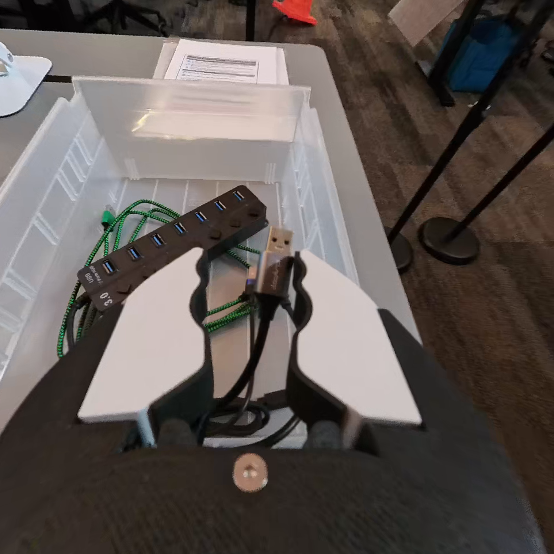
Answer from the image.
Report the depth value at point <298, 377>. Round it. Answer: 7 centimetres.
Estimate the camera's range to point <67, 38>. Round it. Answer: 48 centimetres.
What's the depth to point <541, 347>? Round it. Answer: 112 centimetres.
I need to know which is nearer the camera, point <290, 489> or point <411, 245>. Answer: Point <290, 489>.
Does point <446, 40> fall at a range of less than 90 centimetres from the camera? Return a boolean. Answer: False
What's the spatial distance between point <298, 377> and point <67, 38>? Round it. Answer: 71 centimetres.
